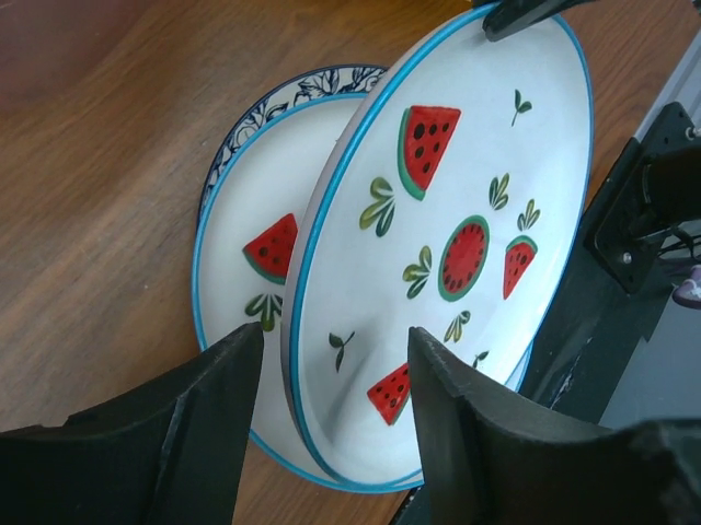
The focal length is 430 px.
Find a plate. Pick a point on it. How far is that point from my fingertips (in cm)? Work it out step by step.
Where the fingertips would meet: pixel (333, 336), depth ≈ 14.8 cm
Plate: pixel (268, 163), depth ≈ 20.2 cm
Ahead = object depth − fingertip depth = 20.2 − 14.8 = 5.4 cm
Right of the fingertips ≈ -3.4 cm
Down from the fingertips ≈ -7.3 cm
Straight-line distance = √(ahead² + right² + down²) = √(5.4² + (-3.4)² + (-7.3)²) = 9.7 cm
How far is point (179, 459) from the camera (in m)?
0.077
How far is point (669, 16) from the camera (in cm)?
43.7
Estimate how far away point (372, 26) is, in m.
0.282
